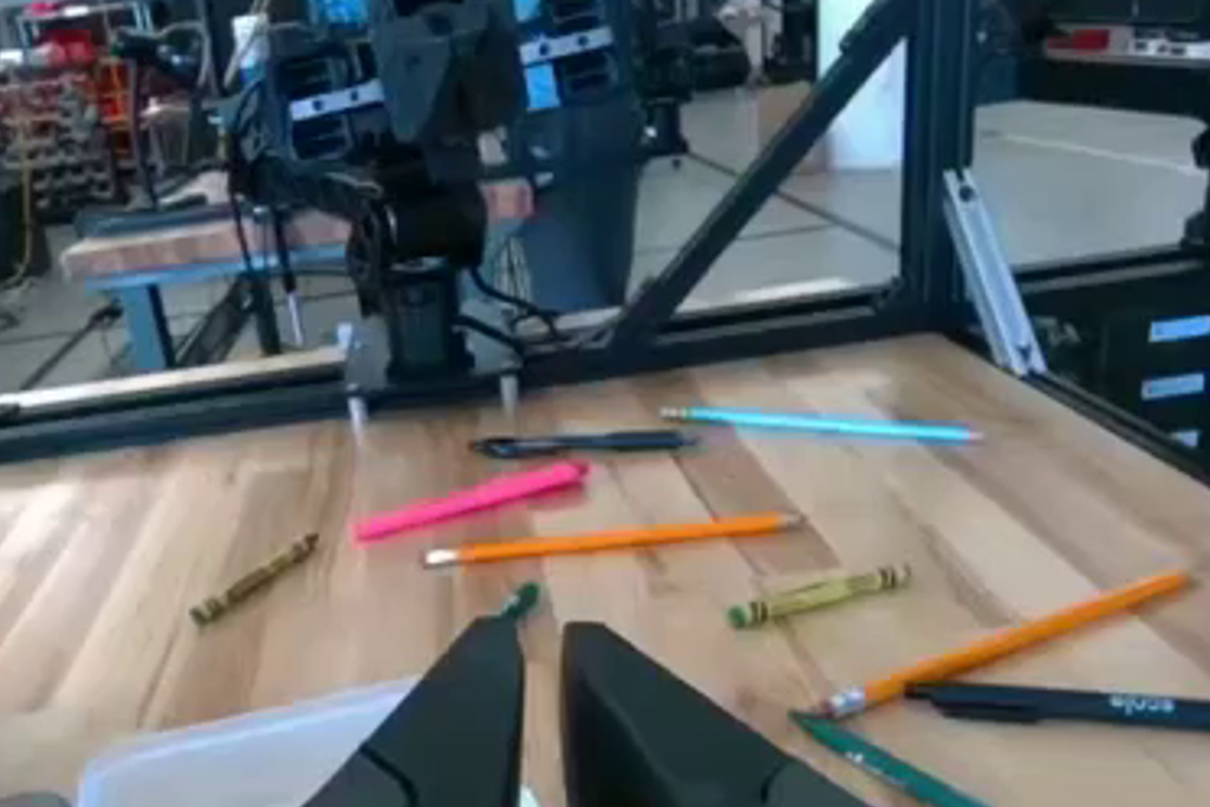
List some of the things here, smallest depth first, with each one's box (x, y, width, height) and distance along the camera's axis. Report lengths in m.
orange pencil: [813, 569, 377, 150], 0.390 m
olive crayon: [729, 563, 182, 65], 0.450 m
pink highlighter: [355, 462, 234, 81], 0.591 m

